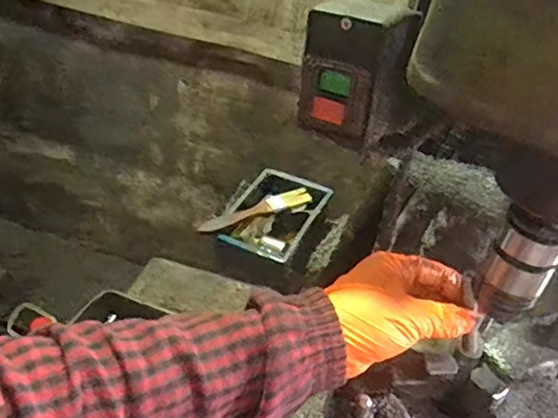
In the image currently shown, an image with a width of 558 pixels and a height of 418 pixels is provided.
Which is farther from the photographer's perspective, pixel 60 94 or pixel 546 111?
pixel 60 94

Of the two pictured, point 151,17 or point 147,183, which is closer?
point 151,17

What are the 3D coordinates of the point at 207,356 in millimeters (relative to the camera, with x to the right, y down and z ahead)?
(-47, 97, 374)

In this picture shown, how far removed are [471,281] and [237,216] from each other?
0.312m

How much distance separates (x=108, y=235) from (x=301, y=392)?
6.023ft

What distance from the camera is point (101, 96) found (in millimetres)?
1727

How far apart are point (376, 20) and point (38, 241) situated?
2.048 metres

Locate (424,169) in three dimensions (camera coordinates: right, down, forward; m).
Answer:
(0.146, -0.039, 0.584)

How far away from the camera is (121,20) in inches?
57.63

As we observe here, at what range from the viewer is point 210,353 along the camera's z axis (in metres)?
0.375

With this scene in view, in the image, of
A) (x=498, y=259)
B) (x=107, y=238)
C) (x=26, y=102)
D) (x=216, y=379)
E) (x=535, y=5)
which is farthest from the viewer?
(x=107, y=238)

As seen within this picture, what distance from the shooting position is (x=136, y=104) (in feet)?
5.636

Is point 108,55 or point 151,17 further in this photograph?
point 108,55

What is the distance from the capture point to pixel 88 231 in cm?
212.5

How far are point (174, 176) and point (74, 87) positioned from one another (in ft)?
1.332

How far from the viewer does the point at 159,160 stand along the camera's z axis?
6.054ft

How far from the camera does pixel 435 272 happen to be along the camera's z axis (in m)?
0.456

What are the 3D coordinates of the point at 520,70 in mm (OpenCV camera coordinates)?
(103, -59, 250)

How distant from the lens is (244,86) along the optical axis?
1.442 meters

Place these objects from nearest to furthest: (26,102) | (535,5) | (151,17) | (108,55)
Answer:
(535,5) < (151,17) < (108,55) < (26,102)

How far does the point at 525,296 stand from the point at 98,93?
5.106ft

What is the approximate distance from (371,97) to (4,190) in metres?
1.952

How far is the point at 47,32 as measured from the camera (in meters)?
1.555
